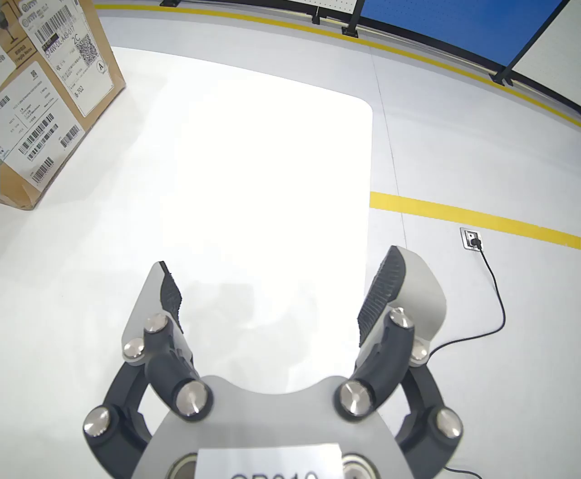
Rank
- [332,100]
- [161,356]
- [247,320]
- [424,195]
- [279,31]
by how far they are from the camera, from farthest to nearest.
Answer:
1. [279,31]
2. [424,195]
3. [332,100]
4. [247,320]
5. [161,356]

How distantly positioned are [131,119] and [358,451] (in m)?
0.400

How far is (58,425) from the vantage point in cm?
16.0

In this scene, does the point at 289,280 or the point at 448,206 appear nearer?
the point at 289,280

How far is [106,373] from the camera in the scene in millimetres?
180

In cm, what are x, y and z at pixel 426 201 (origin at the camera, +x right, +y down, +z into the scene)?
(71.5, -18.4, 106.3)

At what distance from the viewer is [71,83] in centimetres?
23.6

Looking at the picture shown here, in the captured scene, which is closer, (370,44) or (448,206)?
(448,206)

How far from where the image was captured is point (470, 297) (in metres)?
0.861

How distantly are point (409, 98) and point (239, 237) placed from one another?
68.16 inches

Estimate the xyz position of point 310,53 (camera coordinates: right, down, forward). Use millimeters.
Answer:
(192, -1308, 1465)

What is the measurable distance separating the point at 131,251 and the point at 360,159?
1.013 feet

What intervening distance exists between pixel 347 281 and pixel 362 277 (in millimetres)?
19

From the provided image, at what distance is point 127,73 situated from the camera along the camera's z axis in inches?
12.96

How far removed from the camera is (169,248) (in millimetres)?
230

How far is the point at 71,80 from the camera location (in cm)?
23.4

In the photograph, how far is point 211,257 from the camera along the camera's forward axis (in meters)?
0.230
